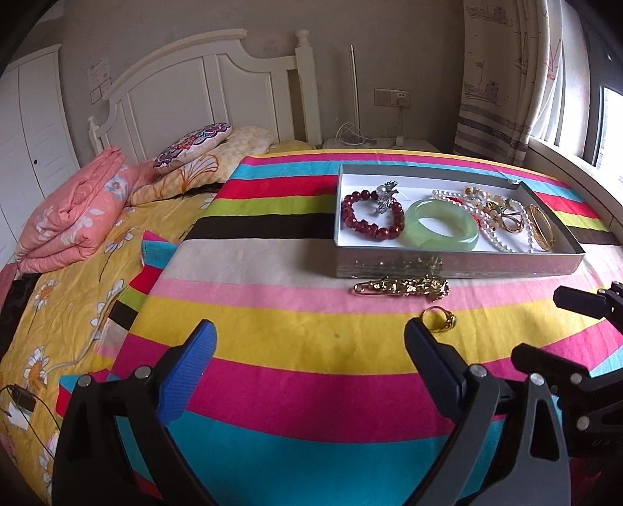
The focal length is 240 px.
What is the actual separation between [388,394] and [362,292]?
0.258ft

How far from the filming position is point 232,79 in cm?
85.7

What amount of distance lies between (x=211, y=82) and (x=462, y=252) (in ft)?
4.08

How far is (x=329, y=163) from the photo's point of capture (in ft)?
1.26

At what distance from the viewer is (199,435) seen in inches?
4.11

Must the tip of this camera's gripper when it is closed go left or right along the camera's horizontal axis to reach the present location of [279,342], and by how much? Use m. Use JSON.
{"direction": "left", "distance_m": 0.021}

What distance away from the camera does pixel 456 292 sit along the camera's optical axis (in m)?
0.17

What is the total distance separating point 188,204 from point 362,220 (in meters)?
0.70

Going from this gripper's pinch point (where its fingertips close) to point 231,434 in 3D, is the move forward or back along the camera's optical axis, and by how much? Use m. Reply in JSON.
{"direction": "back", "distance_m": 0.024}

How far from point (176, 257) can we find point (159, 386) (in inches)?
8.06

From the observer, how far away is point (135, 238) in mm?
583

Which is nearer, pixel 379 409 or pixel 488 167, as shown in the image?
pixel 379 409

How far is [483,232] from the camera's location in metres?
0.21

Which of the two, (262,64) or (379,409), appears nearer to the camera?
(379,409)

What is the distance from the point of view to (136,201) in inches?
31.07

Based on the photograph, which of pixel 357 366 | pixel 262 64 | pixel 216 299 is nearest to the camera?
pixel 357 366

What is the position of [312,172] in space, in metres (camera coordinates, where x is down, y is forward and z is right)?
(-0.130, 0.359, 0.002)

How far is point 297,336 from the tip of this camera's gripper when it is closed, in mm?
34

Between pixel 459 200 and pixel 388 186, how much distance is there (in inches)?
3.80

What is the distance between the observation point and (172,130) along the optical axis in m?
1.03

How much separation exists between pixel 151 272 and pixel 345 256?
0.46 metres

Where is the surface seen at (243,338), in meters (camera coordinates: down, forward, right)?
(0.058, 0.158, -0.048)

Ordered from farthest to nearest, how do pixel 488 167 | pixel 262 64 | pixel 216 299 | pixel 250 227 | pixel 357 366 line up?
1. pixel 262 64
2. pixel 488 167
3. pixel 250 227
4. pixel 216 299
5. pixel 357 366

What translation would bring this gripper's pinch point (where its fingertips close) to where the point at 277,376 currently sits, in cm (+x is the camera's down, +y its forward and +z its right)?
(4.0, 0.6, -2.1)

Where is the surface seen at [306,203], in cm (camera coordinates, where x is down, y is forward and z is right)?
(-6.3, 28.6, -0.6)

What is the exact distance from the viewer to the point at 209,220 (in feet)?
0.93

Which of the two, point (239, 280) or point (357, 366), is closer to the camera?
point (357, 366)
